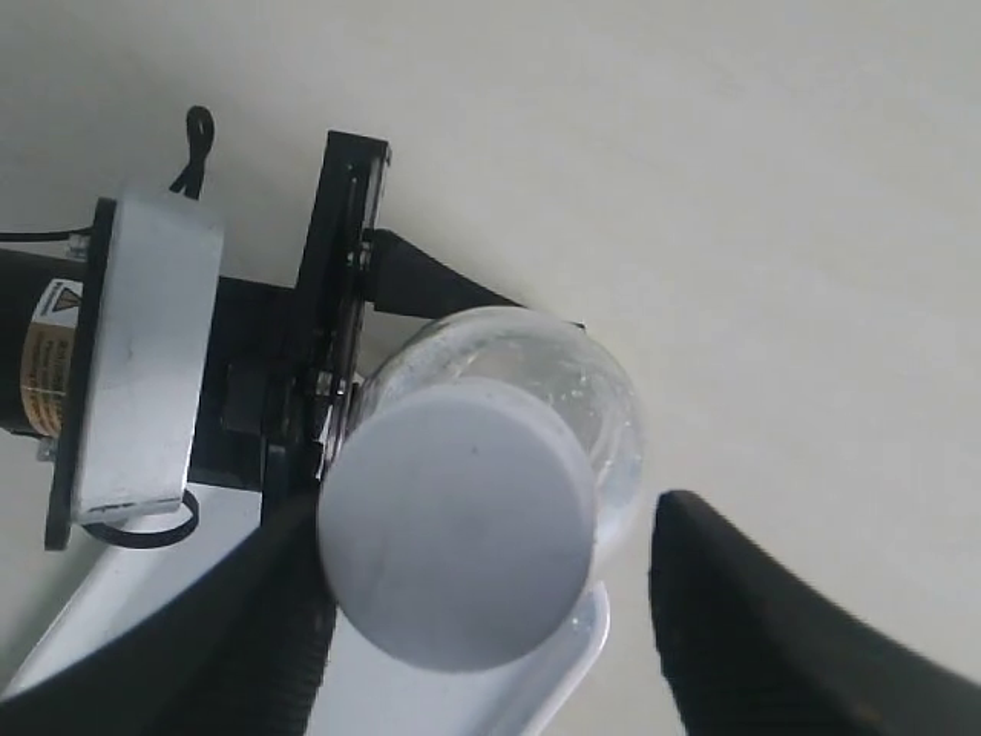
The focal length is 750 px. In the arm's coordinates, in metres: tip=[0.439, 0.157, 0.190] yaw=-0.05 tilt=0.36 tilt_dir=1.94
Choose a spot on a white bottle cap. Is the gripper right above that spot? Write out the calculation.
White bottle cap: pixel (462, 529)
Where the gripper would land: (498, 549)
Offset right in the picture ≈ -0.003 m
Offset up in the picture ≈ 0.008 m
Picture right, in the arm's axes = (cos(yaw), sin(yaw)) = (cos(-0.05), sin(-0.05)) = (0.999, -0.050)
Picture up, in the arm's axes = (-sin(yaw), cos(yaw)) = (0.050, 0.999)
Move = offset right * picture right + offset up * picture up = -0.003 * (0.999, -0.050) + 0.008 * (0.050, 0.999) = (-0.003, 0.008) m
Goal = tip + move = (0.439, 0.157) + (-0.003, 0.008) = (0.436, 0.165) m
Length of the move = sqrt((-0.003)^2 + 0.008^2) = 0.009 m
Lined up (within 0.02 m)? 0.009 < 0.02, so yes
